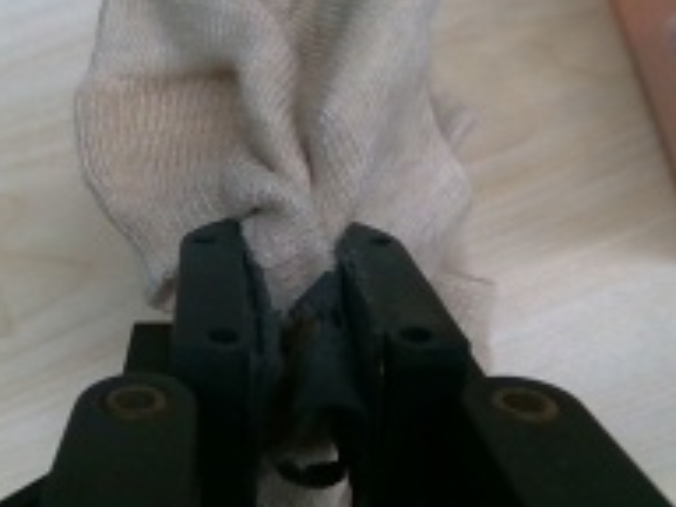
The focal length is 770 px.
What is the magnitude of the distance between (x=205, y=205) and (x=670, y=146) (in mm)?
136

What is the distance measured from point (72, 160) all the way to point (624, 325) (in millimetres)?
145

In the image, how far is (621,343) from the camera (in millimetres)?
207

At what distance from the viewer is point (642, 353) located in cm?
20.8

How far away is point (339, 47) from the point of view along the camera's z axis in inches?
3.90

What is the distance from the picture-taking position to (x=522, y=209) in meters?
0.20

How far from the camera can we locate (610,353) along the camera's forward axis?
206 mm

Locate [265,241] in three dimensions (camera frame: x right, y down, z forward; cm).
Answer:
(-1.0, -0.2, 9.9)

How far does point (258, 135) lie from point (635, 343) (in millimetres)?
142

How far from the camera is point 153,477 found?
5.9cm

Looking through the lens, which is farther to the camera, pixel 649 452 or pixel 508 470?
pixel 649 452

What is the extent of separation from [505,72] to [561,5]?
0.070 feet

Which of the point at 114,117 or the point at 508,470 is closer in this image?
the point at 508,470

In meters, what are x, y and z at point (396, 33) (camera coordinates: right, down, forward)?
(0.007, -0.028, 0.098)

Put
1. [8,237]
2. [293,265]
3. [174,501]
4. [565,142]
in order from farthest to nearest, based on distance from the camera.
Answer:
1. [565,142]
2. [8,237]
3. [293,265]
4. [174,501]

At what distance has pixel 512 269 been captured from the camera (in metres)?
0.20

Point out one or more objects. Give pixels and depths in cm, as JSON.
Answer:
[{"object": "beige sock", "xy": [272, 103], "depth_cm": 9.9}]

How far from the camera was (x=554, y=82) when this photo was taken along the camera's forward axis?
19.9 centimetres
